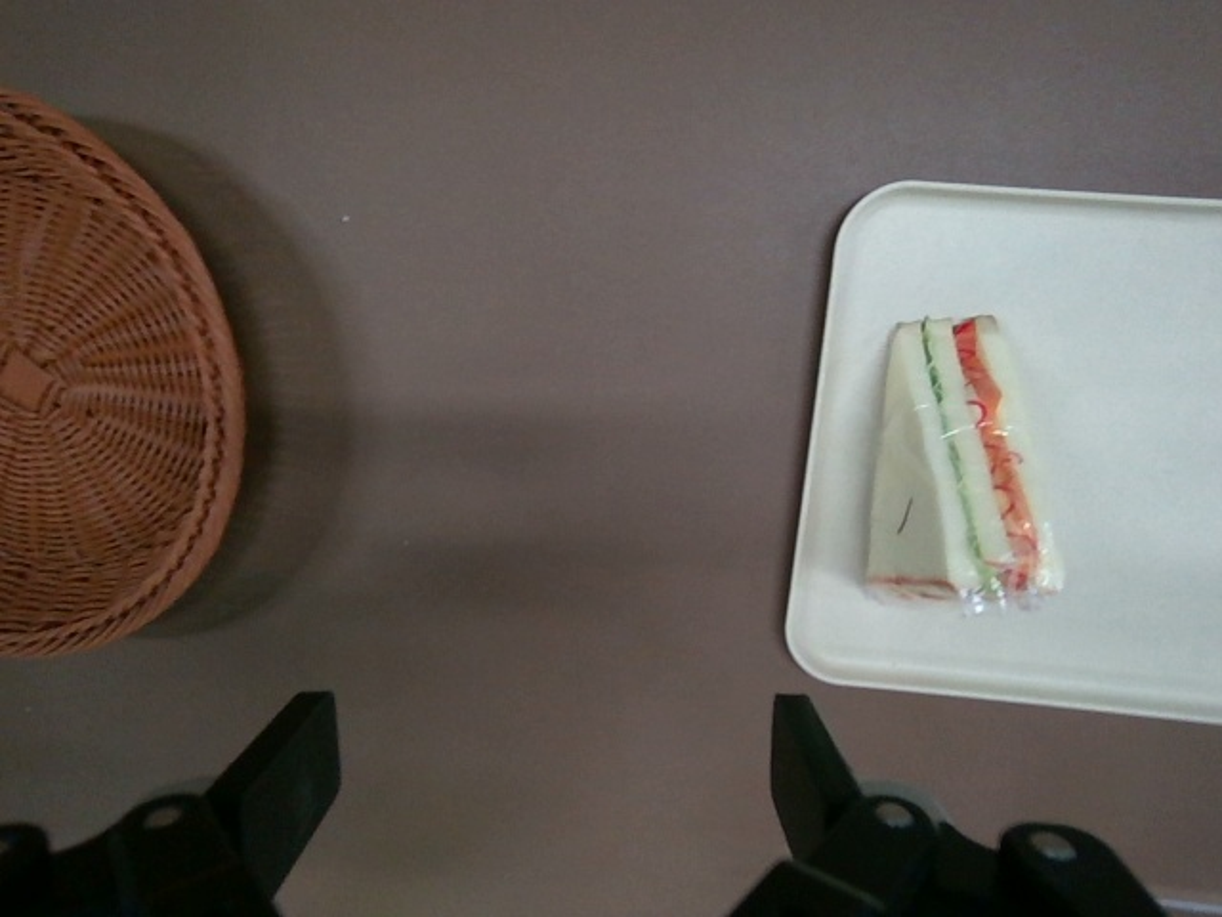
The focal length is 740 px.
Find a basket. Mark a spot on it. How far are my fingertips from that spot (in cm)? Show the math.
Where the fingertips would meet: pixel (561, 705), depth ~ 16.3 cm
Basket: pixel (121, 377), depth ~ 40.3 cm
Ahead = object depth - fingertip depth = 40.3 - 16.3 = 24.0 cm
Right of the fingertips ~ -25.9 cm
Down from the fingertips ~ -10.2 cm
Straight-line distance = sqrt(ahead**2 + right**2 + down**2) = sqrt(24.0**2 + (-25.9)**2 + (-10.2)**2) = 36.8 cm
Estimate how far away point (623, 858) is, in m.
0.462
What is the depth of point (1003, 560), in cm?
29.3
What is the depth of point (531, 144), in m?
0.374
